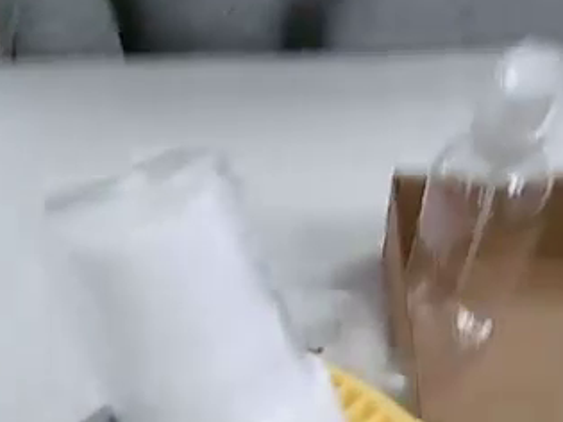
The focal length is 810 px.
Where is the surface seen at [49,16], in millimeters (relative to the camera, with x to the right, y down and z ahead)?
(-131, -109, 453)

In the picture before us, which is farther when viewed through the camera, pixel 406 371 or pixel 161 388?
pixel 406 371

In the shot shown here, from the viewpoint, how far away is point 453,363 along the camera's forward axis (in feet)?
1.077

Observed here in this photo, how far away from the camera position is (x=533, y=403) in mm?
315

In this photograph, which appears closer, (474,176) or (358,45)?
(474,176)

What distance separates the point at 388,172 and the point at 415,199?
8.6 centimetres

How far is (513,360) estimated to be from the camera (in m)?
0.328

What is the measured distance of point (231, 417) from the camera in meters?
0.088

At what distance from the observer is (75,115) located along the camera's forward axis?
1.498ft

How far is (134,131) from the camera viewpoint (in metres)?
0.446

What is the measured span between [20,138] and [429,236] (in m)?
0.256

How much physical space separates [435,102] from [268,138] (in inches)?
3.81

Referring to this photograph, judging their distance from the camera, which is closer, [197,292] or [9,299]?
[197,292]

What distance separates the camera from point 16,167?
0.428 m

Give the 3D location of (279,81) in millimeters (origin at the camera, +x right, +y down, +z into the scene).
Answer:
(-1, -77, 476)

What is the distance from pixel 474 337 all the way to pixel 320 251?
0.281ft

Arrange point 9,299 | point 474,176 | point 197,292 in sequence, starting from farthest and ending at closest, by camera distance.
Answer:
point 9,299
point 474,176
point 197,292

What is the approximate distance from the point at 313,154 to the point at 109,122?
11.8 centimetres

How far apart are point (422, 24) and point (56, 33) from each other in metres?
0.214

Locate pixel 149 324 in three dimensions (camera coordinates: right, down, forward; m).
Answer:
(-0.014, 0.012, 0.085)

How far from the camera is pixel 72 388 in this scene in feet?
1.073

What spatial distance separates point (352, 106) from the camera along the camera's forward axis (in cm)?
45.7

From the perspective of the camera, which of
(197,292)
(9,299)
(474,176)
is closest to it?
(197,292)
